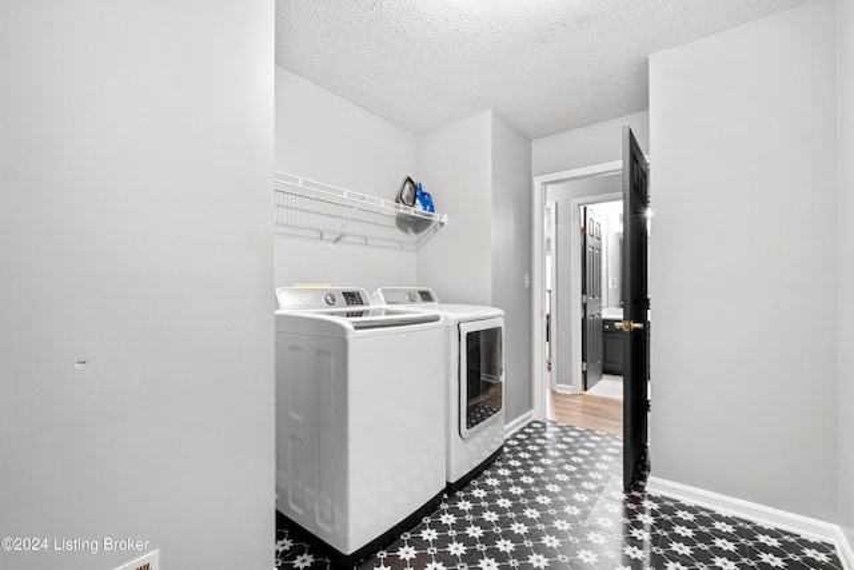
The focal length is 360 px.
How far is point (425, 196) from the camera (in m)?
2.875
